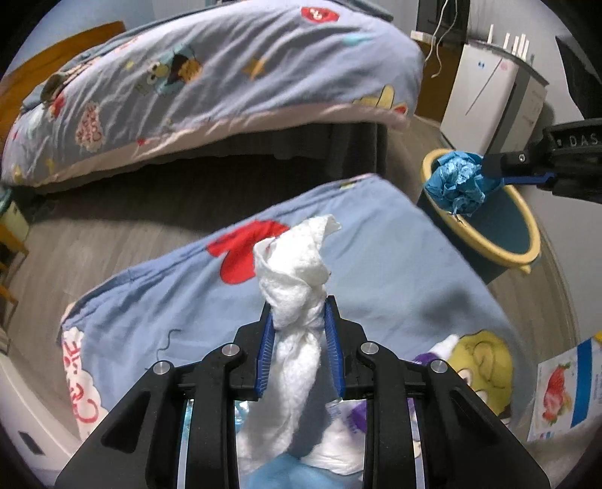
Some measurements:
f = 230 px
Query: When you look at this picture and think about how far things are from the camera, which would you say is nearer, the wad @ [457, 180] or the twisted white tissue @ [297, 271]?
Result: The twisted white tissue.
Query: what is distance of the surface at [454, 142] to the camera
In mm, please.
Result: 813 mm.
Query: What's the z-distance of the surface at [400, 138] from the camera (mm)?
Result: 899 mm.
